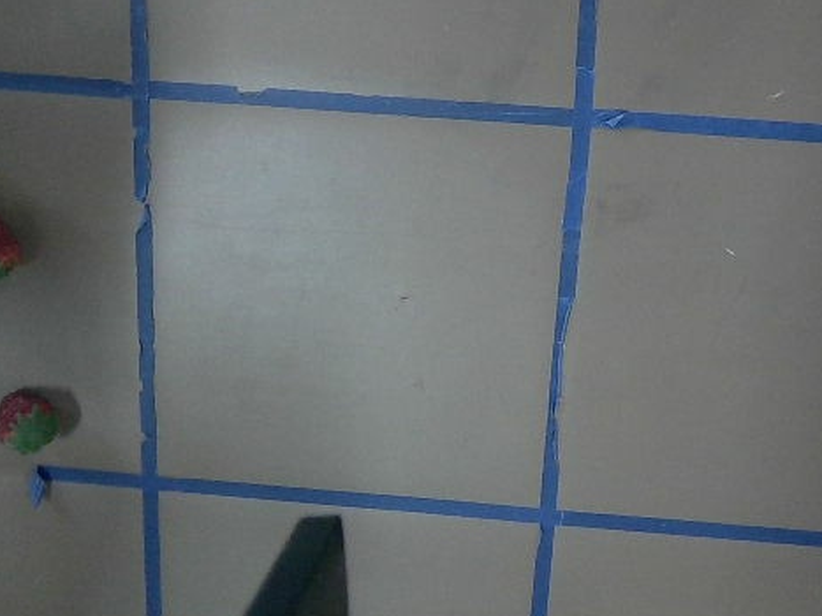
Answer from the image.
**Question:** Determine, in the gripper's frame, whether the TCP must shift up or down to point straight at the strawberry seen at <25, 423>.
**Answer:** Move the gripper down.

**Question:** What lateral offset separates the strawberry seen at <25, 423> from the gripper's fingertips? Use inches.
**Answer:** 12.0 inches to the left, roughly.

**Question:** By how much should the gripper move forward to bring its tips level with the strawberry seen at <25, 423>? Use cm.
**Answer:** Something like 29.9 centimetres.

